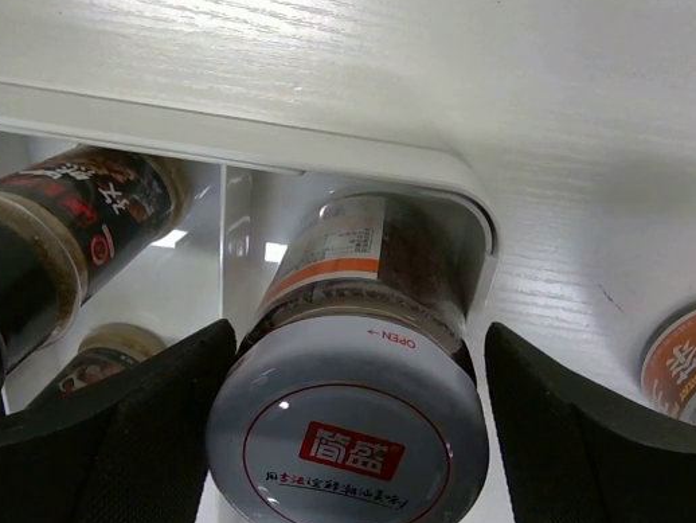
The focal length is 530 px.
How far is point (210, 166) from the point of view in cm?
18.7

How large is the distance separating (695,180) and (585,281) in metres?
0.051

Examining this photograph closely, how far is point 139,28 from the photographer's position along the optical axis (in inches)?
6.87

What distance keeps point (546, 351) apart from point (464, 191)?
3.89 inches

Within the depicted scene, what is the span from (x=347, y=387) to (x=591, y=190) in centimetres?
12.7

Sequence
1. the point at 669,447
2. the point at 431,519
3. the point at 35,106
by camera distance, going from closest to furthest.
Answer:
the point at 669,447 → the point at 431,519 → the point at 35,106

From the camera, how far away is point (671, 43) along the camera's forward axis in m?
0.160

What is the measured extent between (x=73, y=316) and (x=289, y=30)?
10.7 cm

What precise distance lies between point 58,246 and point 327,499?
0.083 meters

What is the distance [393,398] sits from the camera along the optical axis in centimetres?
10.2

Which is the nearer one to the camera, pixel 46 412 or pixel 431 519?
pixel 46 412

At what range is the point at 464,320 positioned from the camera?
0.505 ft

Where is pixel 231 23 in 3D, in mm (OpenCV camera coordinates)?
(-37, -76, 171)

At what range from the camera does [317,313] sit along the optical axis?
0.111m

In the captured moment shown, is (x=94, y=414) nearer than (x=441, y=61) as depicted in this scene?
Yes

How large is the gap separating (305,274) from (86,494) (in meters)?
0.066

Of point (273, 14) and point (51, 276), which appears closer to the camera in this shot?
point (51, 276)

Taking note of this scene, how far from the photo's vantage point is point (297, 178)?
186 mm

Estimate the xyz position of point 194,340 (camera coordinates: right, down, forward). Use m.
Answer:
(-0.037, 0.019, 0.128)

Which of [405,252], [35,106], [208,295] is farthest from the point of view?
[208,295]

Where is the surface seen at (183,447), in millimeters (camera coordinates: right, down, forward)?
(-36, 40, 116)

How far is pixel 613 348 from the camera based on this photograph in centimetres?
20.7

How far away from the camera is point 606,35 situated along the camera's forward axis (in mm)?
161
